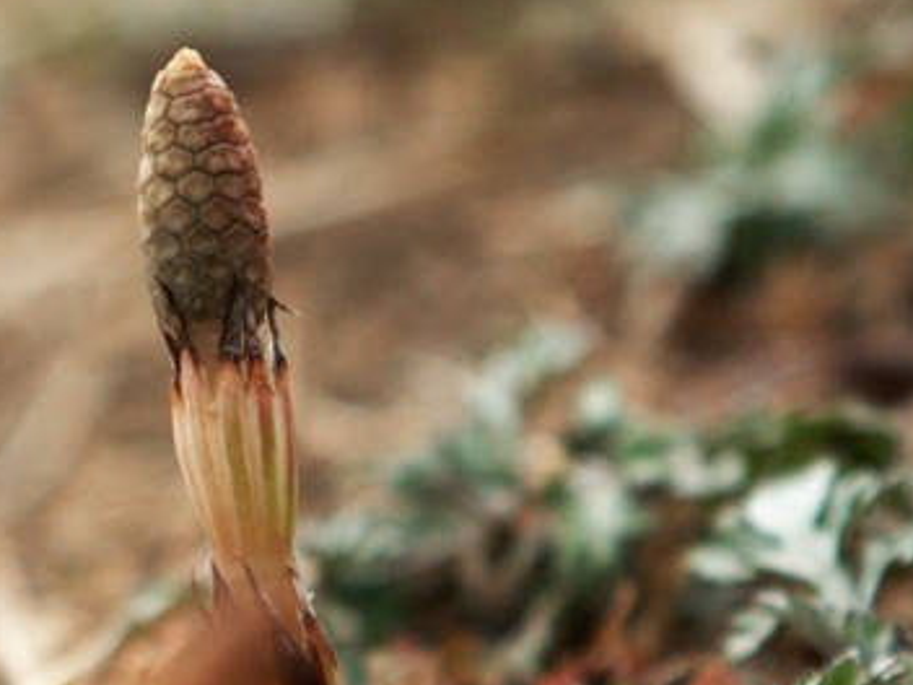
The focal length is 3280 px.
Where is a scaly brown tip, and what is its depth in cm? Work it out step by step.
Location: (203, 216)
Opposite edges: (185, 48), (219, 356)
Size in the image = √((219 - 185)² + (356 - 48)²) = 310 px
Physical size ≈ 2.1 cm
Distance = focal length · physical size / size in the image = 3280 · 2.1 / 310 = 22.2 cm
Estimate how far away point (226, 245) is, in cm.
21.7
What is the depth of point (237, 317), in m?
0.220
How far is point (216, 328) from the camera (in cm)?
22.0
